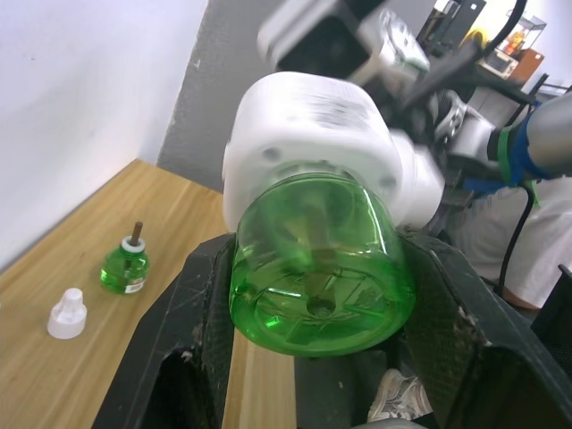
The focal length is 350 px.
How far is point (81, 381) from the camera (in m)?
0.26
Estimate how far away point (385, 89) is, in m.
0.17
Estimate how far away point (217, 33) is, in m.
0.64
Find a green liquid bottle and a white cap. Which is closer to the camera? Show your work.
Green liquid bottle: pixel (316, 269), depth ≈ 7.3 cm
White cap: pixel (66, 315), depth ≈ 27.9 cm
Comparison: 7.3 < 27.9
Answer: green liquid bottle
